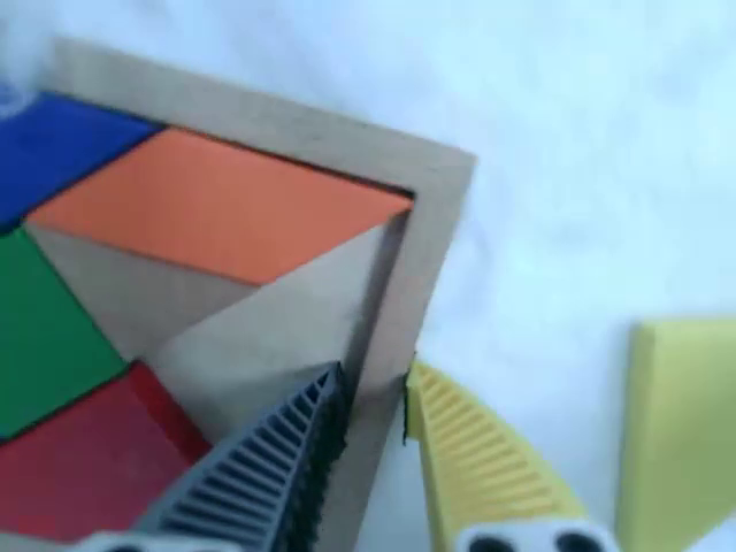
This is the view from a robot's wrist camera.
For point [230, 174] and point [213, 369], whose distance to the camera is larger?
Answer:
Point [213, 369] is the more distant one.
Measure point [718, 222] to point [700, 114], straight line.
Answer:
2.4 cm or so.
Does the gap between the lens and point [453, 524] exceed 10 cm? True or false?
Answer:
false
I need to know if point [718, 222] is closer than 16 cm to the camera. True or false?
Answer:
true
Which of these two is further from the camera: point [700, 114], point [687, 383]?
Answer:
Point [687, 383], I'd say.
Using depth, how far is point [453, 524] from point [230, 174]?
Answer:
Close to 7.9 cm.
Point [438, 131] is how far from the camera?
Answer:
It's 10.9 cm away.
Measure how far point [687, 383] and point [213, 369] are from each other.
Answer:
approx 11.7 cm
